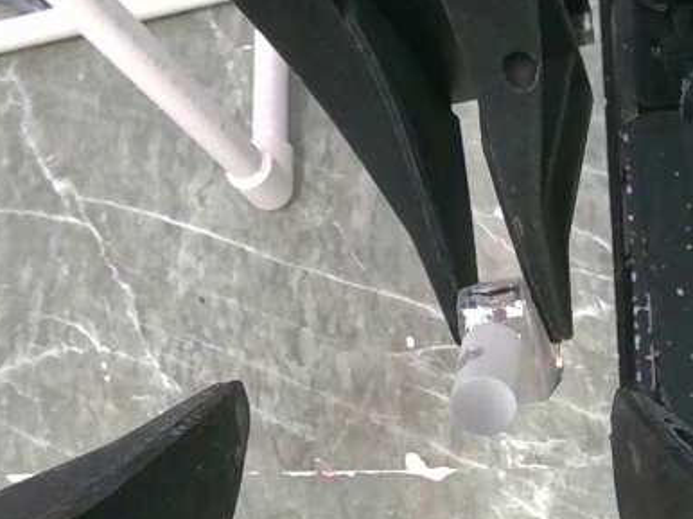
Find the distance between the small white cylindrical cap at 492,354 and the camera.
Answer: 18.2 cm.
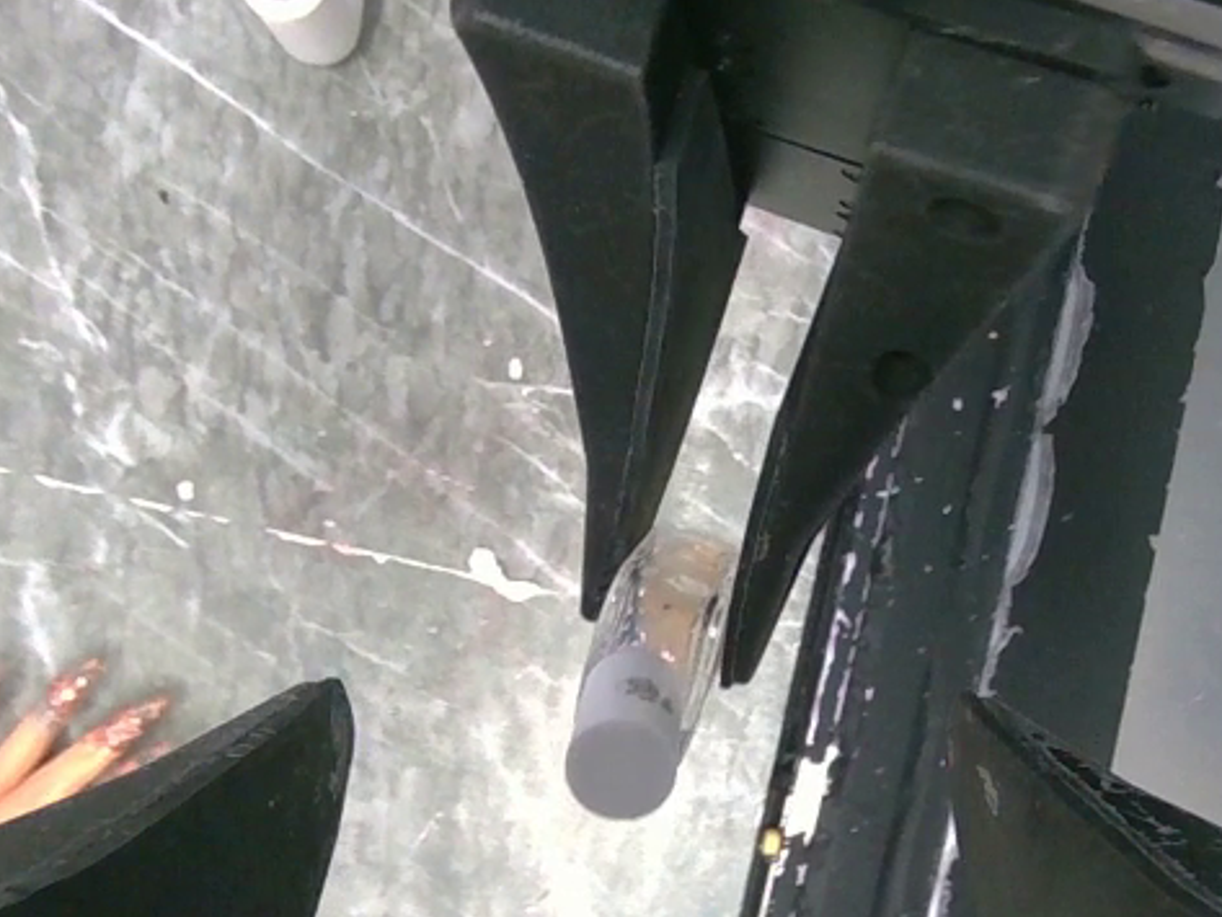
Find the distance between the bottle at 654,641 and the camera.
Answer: 17.9 cm.
